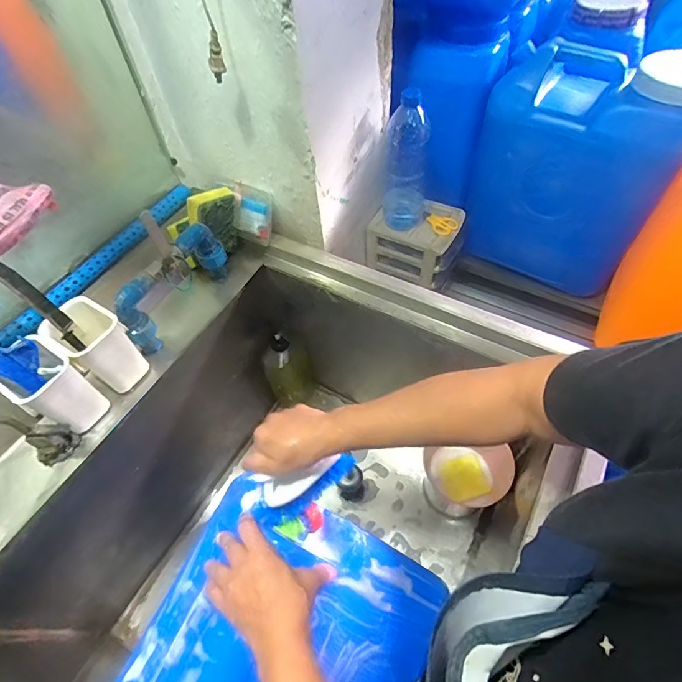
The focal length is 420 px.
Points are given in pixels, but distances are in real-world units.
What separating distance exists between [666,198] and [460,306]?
1.424 ft

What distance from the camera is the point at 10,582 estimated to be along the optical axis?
769 mm

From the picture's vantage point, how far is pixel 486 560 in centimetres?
80.8

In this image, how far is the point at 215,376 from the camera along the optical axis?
0.959 metres

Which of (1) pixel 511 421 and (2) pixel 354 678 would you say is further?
(2) pixel 354 678

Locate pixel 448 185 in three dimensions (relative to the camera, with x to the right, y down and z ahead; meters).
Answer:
(0.221, -0.319, 0.866)

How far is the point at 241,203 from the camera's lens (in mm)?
709

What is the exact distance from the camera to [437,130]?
0.784 m

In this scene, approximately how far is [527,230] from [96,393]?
0.848 meters

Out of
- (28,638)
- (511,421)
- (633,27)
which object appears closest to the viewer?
(511,421)

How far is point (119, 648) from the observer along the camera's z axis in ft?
2.541

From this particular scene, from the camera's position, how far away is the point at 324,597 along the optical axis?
0.498m

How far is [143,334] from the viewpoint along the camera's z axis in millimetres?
606

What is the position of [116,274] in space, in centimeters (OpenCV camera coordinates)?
(-36.2, -10.8, 68.3)

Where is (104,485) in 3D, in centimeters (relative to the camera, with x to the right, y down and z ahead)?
(-50.4, 30.8, 90.4)

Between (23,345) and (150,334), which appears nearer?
(23,345)

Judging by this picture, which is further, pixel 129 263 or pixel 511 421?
pixel 129 263

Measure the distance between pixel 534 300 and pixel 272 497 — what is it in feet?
2.670

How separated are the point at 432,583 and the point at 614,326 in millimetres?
699

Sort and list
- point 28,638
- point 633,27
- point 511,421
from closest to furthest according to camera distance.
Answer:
1. point 511,421
2. point 28,638
3. point 633,27

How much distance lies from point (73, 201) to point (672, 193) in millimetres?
923

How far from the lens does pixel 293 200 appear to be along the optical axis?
69.5 centimetres

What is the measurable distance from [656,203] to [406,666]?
0.878 meters
